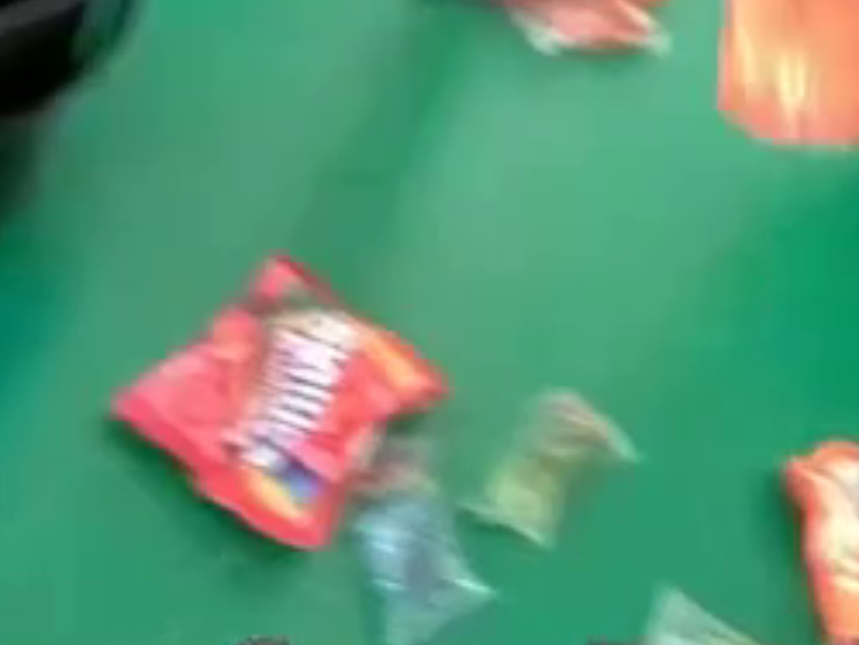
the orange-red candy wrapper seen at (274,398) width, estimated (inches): 2.7
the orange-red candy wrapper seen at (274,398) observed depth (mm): 365
